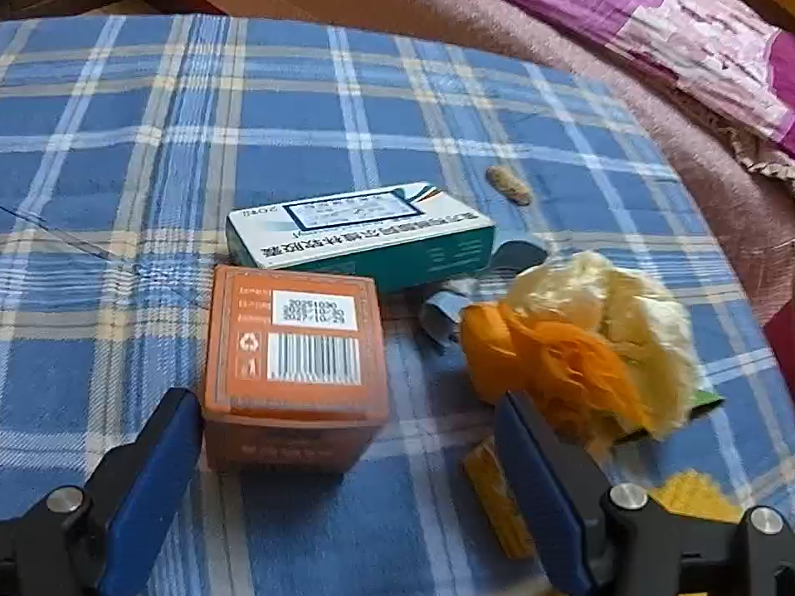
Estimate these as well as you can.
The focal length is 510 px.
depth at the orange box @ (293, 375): 11.9 cm
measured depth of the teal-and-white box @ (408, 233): 17.6 cm
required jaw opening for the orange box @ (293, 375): 4.4 cm
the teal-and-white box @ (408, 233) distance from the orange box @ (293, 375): 7.5 cm
